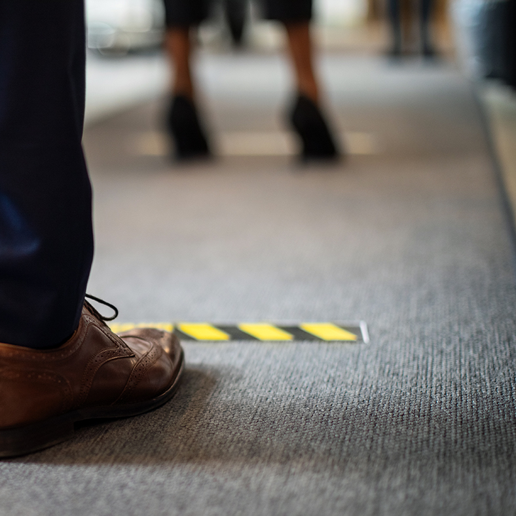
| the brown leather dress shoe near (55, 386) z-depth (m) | 1.31 |
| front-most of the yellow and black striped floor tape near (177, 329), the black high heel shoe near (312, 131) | yellow and black striped floor tape |
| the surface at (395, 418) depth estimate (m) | 1.36 |
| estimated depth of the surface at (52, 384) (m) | 1.31 |
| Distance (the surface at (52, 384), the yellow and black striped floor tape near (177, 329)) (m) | 0.40 |
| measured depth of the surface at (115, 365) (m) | 1.37 |
